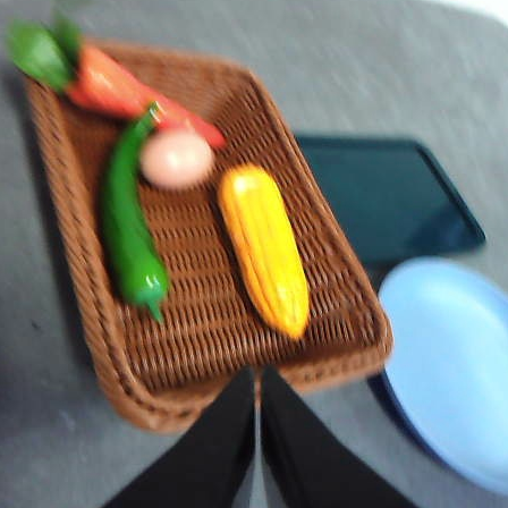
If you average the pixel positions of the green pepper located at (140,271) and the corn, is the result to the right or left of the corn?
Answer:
left
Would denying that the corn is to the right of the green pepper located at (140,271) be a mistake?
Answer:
yes
